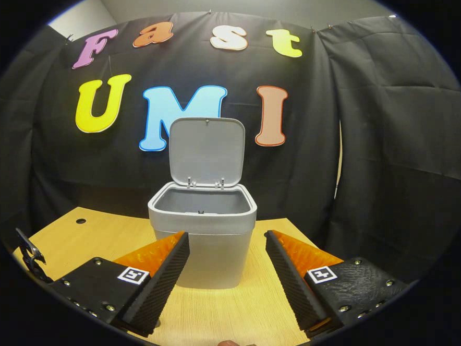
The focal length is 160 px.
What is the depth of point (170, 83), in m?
0.57
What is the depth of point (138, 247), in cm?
44.2
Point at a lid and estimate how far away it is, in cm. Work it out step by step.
Position in the image: (206, 150)
Endpoints: (169, 152), (244, 152)
Size in the image = 244 - 169 = 75 px
True size ≈ 18.8 cm
Distance from the camera = focal length * true size / size in the image = 160 * 18.8 / 75 = 40.1 cm
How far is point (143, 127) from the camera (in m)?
0.58
